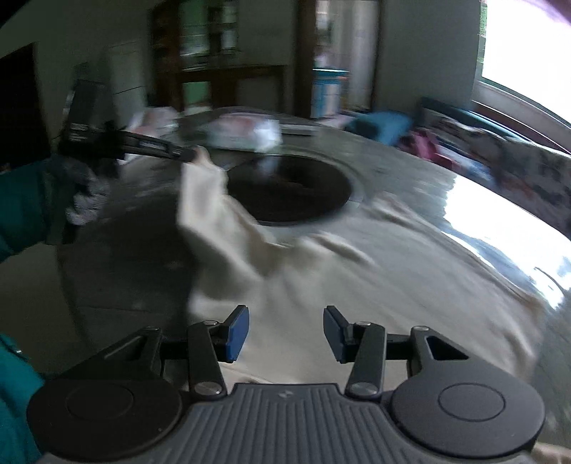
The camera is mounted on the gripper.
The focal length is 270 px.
Q: What depth does the camera see the cream sweatshirt located at <375, 286> at in centimetres?
A: 24.4
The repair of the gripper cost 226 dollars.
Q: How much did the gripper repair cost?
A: The gripper repair cost 226 dollars.
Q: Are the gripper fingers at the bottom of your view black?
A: Yes, they are black.
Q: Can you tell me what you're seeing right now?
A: A pale long-sleeved garment lies spread on a dark surface beneath your black gripper fingers, with another gripper-like device at the left and a blurry room with windows behind.
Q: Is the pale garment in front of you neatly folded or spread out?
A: It is spread out, with some creases and a bunched-up sleeve.
